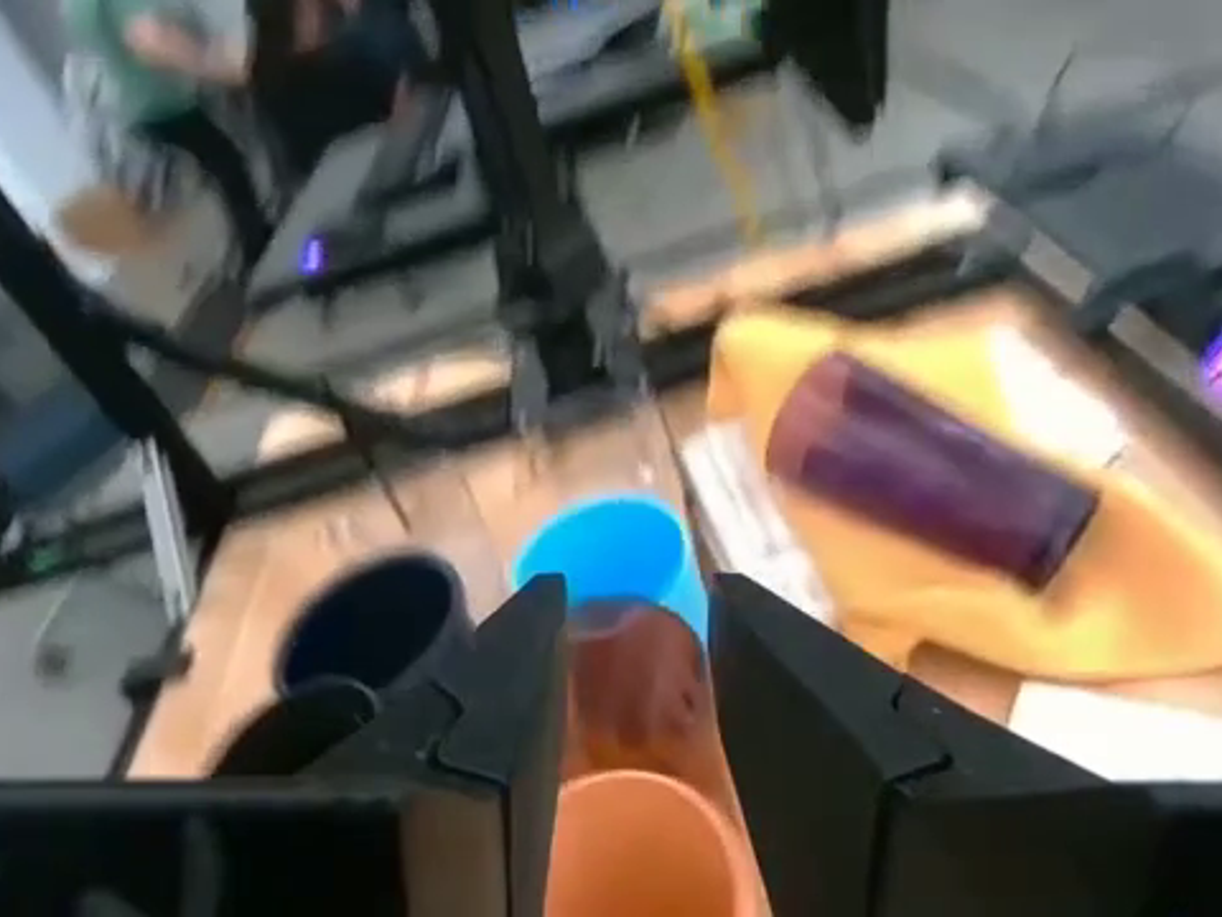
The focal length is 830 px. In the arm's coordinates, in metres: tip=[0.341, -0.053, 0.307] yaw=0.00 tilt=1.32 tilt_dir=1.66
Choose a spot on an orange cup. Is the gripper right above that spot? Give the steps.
Orange cup: at (647, 854)
Where the gripper would land: below the image
Error right in the image ≈ -0.039 m
Error up in the image ≈ 0.059 m
Image right, in the arm's axes = (cos(yaw), sin(yaw)) = (cos(0.00), sin(0.00)) = (1.000, 0.000)
Image up, in the arm's axes = (-sin(yaw), cos(yaw)) = (0.000, 1.000)
Move = error right × image right + error up × image up = -0.039 × (1.000, 0.000) + 0.059 × (0.000, 1.000) = (-0.039, 0.059) m
Target = tip + move = (0.341, -0.053) + (-0.039, 0.059) = (0.302, 0.006) m
Distance to move = √((-0.039)² + 0.059²) = 0.071 m
Lined up (within 0.02 m)? 0.071 ≥ 0.02, so no
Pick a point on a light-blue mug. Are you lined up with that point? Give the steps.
Light-blue mug: at (614, 543)
Where the gripper would land: below the image
Error right in the image ≈ -0.048 m
Error up in the image ≈ 0.228 m
Image right, in the arm's axes = (cos(yaw), sin(yaw)) = (cos(0.00), sin(0.00)) = (1.000, 0.000)
Image up, in the arm's axes = (-sin(yaw), cos(yaw)) = (0.000, 1.000)
Move = error right × image right + error up × image up = -0.048 × (1.000, 0.000) + 0.228 × (0.000, 1.000) = (-0.048, 0.228) m
Target = tip + move = (0.341, -0.053) + (-0.048, 0.228) = (0.293, 0.175) m
Distance to move = √((-0.048)² + 0.228²) = 0.233 m
Lined up (within 0.02 m)? 0.233 ≥ 0.02, so no
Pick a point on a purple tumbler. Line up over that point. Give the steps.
Purple tumbler: at (869, 447)
Where the gripper would land: below the image
Error right in the image ≈ 0.093 m
Error up in the image ≈ 0.301 m
Image right, in the arm's axes = (cos(yaw), sin(yaw)) = (cos(0.00), sin(0.00)) = (1.000, 0.000)
Image up, in the arm's axes = (-sin(yaw), cos(yaw)) = (0.000, 1.000)
Move = error right × image right + error up × image up = 0.093 × (1.000, 0.000) + 0.301 × (0.000, 1.000) = (0.093, 0.301) m
Target = tip + move = (0.341, -0.053) + (0.093, 0.301) = (0.434, 0.248) m
Distance to move = √(0.093² + 0.301²) = 0.315 m
Lined up before moving (within 0.02 m)? 0.315 ≥ 0.02, so no
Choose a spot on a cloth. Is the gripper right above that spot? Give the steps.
Cloth: at (1164, 602)
Where the gripper would land: below the image
Error right in the image ≈ 0.205 m
Error up in the image ≈ 0.211 m
Image right, in the arm's axes = (cos(yaw), sin(yaw)) = (cos(0.00), sin(0.00)) = (1.000, 0.000)
Image up, in the arm's axes = (-sin(yaw), cos(yaw)) = (0.000, 1.000)
Move = error right × image right + error up × image up = 0.205 × (1.000, 0.000) + 0.211 × (0.000, 1.000) = (0.205, 0.211) m
Target = tip + move = (0.341, -0.053) + (0.205, 0.211) = (0.546, 0.158) m
Distance to move = √(0.205² + 0.211²) = 0.294 m
Lined up (within 0.02 m)? 0.294 ≥ 0.02, so no
